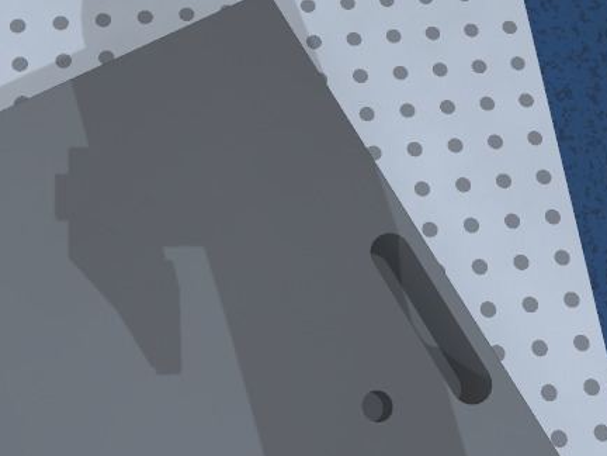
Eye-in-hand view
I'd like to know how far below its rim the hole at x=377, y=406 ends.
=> 11 mm.
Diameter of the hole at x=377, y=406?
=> 9 mm.
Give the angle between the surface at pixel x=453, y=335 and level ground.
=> 90 degrees.
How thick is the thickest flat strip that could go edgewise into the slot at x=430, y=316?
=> 13 mm.
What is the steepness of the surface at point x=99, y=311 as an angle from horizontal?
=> 0 degrees.
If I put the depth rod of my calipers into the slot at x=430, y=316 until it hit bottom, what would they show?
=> 25 mm.
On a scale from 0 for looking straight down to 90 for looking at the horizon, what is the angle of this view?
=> 19 degrees.
